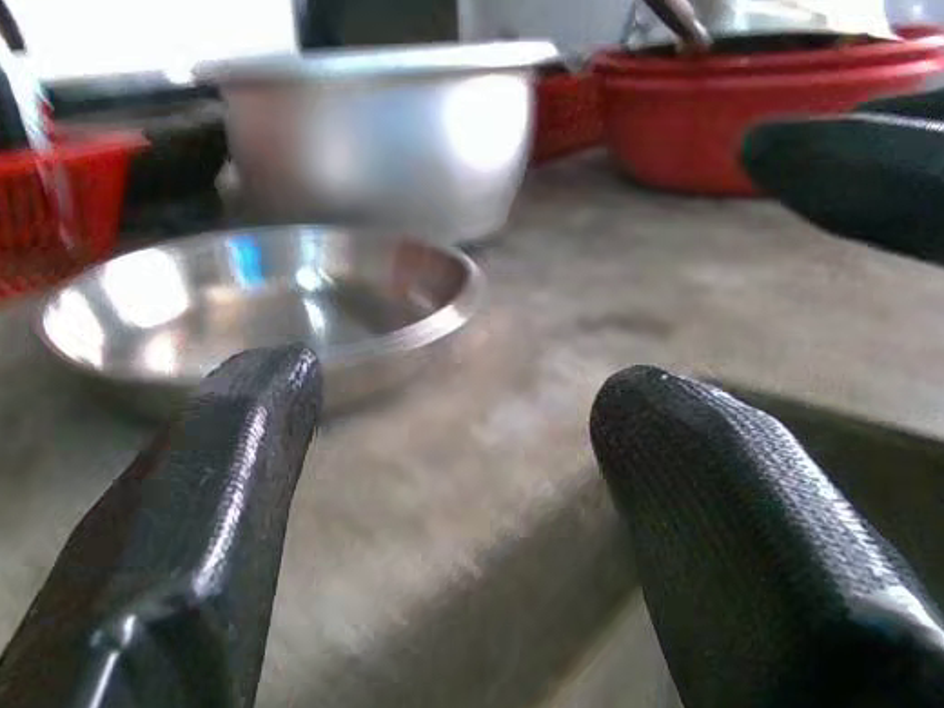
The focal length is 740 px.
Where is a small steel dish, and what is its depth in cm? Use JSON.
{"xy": [151, 318], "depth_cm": 35.6}
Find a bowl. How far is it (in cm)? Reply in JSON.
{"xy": [409, 140], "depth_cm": 42.4}
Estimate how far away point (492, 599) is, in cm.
21.0
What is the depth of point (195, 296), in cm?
37.9
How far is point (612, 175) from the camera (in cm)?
69.8
